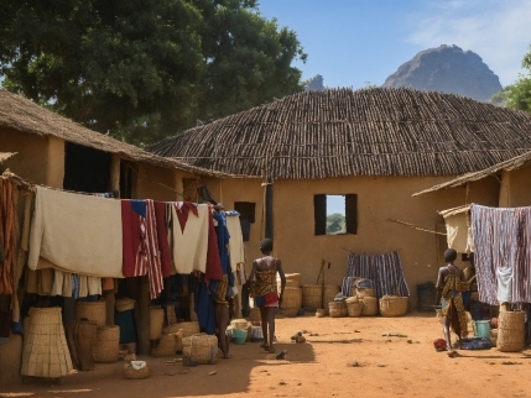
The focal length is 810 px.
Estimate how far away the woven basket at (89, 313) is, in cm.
967.2
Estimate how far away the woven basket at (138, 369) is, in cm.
894.5
